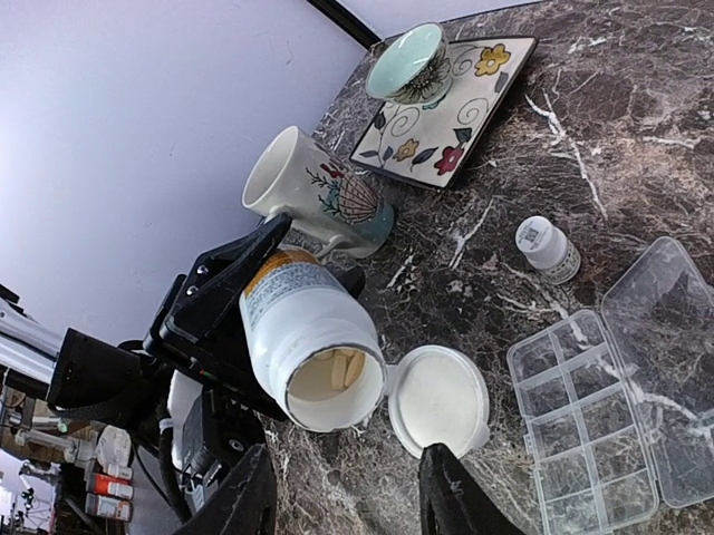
[request] In pixel coordinates, is x of the small white-capped bottle near x=551, y=253 minus x of the white labelled pill bottle near x=298, y=312 positive or negative?
[reply] Positive
[request] Would the small white-capped bottle near x=551, y=253 take up more of the picture if it were relocated to the white labelled pill bottle near x=298, y=312's position?
[reply] Yes
[request] If this shot were displayed unmirrored, unlike a selfie preview, is the white labelled pill bottle near x=298, y=312 on the left or right of the small white-capped bottle near x=551, y=253?
[reply] Left
